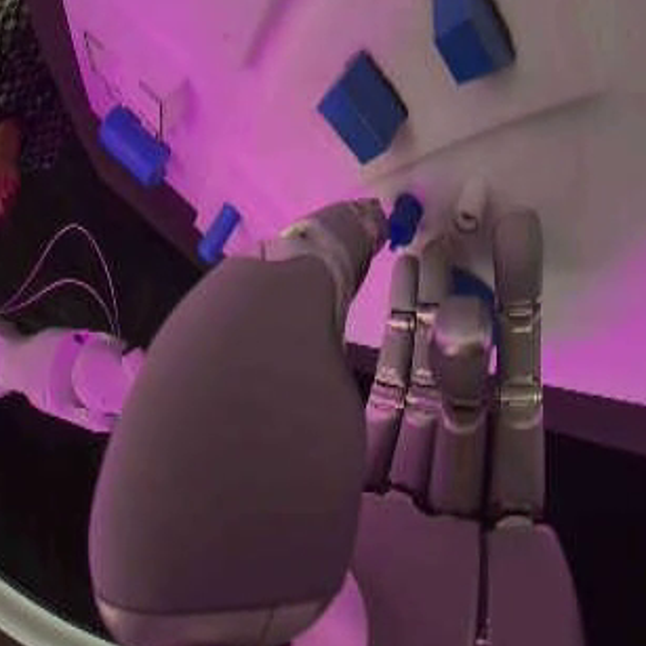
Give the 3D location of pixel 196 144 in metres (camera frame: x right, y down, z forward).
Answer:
(-0.092, -0.104, 0.183)

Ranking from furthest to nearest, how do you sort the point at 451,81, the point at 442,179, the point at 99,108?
the point at 99,108 → the point at 442,179 → the point at 451,81

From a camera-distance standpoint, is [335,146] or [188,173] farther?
[188,173]

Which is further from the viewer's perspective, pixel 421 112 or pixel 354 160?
pixel 354 160

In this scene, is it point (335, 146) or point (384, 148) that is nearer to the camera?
point (384, 148)

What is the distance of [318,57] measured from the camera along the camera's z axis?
83 millimetres

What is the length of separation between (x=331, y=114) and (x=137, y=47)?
132 mm

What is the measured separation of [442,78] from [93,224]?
807mm

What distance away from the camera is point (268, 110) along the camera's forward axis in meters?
0.12

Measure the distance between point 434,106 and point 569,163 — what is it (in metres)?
0.04

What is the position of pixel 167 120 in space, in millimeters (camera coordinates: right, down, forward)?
(-97, -101, 148)

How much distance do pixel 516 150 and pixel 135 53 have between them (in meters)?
0.19

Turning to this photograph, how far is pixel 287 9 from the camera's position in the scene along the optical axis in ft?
0.25

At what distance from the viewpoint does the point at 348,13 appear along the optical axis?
0.06 metres

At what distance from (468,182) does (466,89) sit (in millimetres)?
34

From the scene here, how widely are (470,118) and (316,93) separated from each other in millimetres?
57

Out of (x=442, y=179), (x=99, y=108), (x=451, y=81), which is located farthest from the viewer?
(x=99, y=108)

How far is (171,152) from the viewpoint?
0.22 metres

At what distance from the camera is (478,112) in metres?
0.07

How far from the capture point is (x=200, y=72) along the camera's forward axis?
0.400 feet

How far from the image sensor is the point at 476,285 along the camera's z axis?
0.429 feet

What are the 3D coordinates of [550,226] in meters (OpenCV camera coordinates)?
(0.083, -0.028, 0.083)

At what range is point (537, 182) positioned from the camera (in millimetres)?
75
